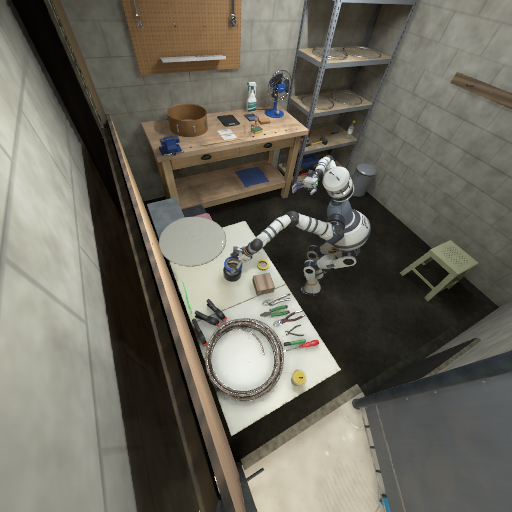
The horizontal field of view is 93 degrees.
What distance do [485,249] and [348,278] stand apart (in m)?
1.315

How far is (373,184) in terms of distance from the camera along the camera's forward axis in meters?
3.225

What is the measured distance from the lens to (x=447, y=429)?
1.016m

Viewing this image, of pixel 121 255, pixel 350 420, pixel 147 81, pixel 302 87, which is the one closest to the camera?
pixel 121 255

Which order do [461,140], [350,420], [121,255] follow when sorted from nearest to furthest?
[121,255] < [350,420] < [461,140]

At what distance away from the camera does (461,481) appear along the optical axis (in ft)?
3.106

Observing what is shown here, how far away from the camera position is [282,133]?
7.694 ft

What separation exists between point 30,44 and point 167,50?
158.8 centimetres

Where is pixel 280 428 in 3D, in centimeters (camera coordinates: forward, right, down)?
(165.3, 16.8, 118.1)

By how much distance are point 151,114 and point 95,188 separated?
1.722 m

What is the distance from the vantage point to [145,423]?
0.554m

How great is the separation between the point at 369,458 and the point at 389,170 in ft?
9.467

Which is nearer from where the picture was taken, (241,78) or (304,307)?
(304,307)

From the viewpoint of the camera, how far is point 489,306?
7.801 ft

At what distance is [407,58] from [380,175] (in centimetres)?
116.3

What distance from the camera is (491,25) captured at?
1839mm

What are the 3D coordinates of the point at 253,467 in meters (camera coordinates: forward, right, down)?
(1.520, -0.016, 1.332)

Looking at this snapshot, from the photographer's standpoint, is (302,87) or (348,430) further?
(302,87)

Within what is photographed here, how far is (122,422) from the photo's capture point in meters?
0.434

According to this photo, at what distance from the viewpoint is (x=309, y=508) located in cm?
143.0

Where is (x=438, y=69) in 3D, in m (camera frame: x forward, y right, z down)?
(2.213, 1.673, -1.709)

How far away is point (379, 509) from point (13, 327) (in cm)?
212.7

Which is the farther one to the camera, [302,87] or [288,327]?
[302,87]
